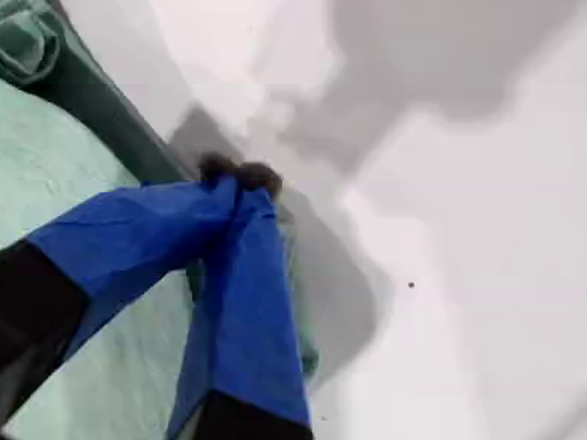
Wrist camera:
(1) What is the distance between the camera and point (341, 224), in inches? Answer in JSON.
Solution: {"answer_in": 8.6}
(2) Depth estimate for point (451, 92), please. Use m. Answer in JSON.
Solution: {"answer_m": 0.207}
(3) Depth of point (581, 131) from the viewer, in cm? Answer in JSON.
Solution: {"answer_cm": 19.8}
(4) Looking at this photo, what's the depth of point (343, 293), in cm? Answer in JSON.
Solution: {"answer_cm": 21.9}
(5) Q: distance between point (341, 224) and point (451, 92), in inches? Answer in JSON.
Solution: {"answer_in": 1.9}
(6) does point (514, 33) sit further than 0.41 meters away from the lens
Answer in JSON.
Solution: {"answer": false}
